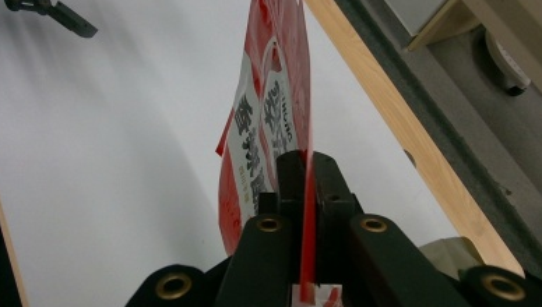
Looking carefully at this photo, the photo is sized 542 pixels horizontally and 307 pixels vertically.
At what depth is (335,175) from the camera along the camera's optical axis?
0.092m

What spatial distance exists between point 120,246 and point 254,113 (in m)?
0.244

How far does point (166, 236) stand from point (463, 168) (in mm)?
1339

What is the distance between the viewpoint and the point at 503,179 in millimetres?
1312

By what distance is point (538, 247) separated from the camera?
120.8 centimetres

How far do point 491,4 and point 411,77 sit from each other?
0.394m

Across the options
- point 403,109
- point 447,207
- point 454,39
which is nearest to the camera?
point 447,207

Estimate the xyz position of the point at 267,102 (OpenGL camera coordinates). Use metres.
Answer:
(-0.002, 0.025, -0.151)

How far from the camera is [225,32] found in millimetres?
477

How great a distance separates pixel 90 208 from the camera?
0.327 metres

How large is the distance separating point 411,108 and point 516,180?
0.567 metres

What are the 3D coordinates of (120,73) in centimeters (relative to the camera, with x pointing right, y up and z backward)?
(-19.9, 10.6, -40.4)

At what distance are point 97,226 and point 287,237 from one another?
1.054 feet

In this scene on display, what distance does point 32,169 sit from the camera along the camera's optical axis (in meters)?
0.330

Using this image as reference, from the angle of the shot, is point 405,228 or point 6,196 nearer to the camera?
point 6,196

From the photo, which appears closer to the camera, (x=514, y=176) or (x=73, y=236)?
(x=73, y=236)

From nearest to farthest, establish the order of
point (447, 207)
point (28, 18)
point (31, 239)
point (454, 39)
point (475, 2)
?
point (31, 239) < point (28, 18) < point (447, 207) < point (475, 2) < point (454, 39)

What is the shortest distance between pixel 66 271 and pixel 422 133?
53.5 cm

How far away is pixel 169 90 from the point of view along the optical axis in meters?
0.411

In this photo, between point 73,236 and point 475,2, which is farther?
point 475,2

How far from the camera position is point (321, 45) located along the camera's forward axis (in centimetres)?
51.7

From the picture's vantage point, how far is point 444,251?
0.279 meters

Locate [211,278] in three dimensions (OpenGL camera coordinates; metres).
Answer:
(-0.012, -0.026, -0.062)
